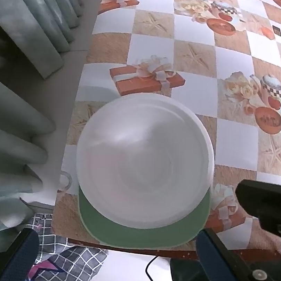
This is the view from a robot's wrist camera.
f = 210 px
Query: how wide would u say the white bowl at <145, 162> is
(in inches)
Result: About 4.8 inches
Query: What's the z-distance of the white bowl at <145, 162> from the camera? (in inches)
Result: About 8.7 inches
